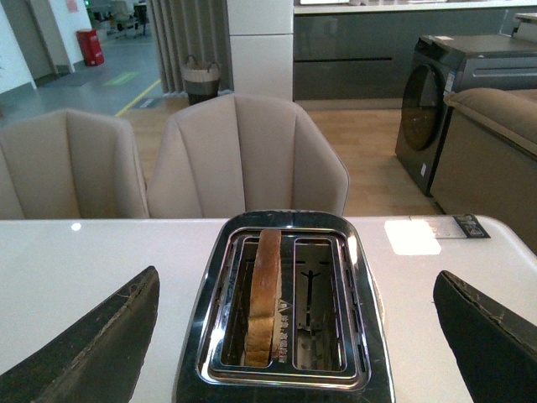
<question>Would a 0.05 m advance of the TCP along its approach vector fall short of the bread slice seen at 264,294? (yes/no)</question>
<answer>Yes</answer>
<question>With 0.04 m more along my pointing direction, would I still be short of the chrome-topped toaster seen at 369,337? (yes/no)</question>
<answer>Yes</answer>
<question>Move the jaws to point at the bread slice seen at 264,294: how far each way?</question>
<answer>0.011 m to the left, 0.109 m down</answer>
<question>Give me the side offset to the chrome-topped toaster seen at 369,337, measured from the fingertips.</question>
<answer>0.067 m to the right</answer>
<question>by how far is the chrome-topped toaster seen at 369,337 above or below the gripper axis in the wrist cam image</question>
<answer>0.140 m down</answer>
